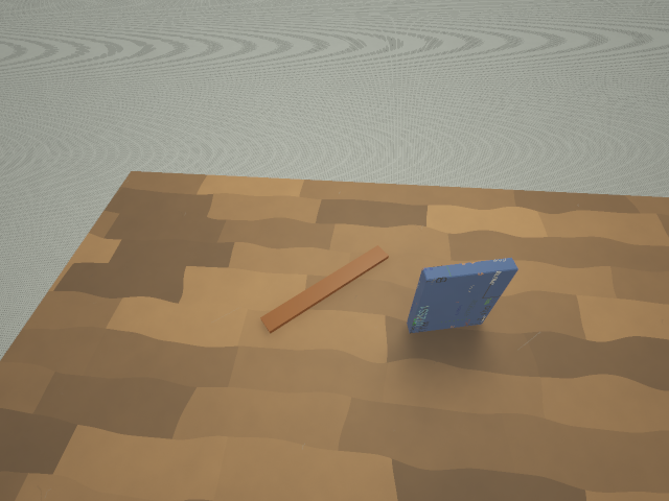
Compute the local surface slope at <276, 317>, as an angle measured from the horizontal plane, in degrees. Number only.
0
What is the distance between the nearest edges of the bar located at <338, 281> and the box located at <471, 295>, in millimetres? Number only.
79
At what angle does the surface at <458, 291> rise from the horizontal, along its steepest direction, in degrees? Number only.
90
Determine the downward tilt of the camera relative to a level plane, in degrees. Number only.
53
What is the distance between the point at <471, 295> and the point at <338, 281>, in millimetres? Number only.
154
